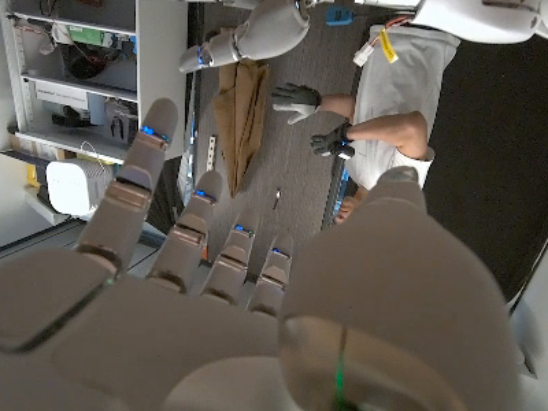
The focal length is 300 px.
how far is pixel (537, 78) from pixel (289, 132) in real life
[A] 1.2 m
[B] 0.7 m
[A] 1.2 m
What distance separates pixel (48, 89) from the camera?
[A] 1.2 m
[B] 0.8 m
[C] 1.8 m
[D] 0.5 m
[C] 1.8 m
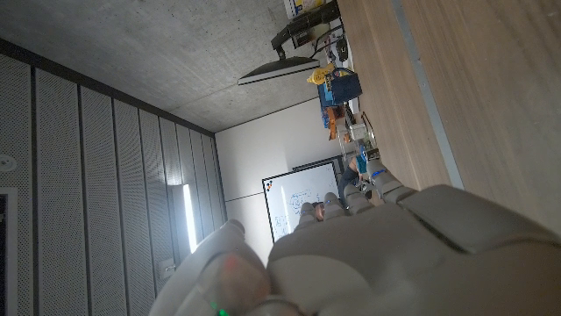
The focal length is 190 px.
how far is pixel (155, 215) from pixel (287, 164) in real life
[A] 2.4 m
[B] 1.4 m
[B] 1.4 m
What distance separates pixel (131, 125) from the camera?
[A] 0.8 m
[B] 1.6 m
[C] 0.4 m
[B] 1.6 m
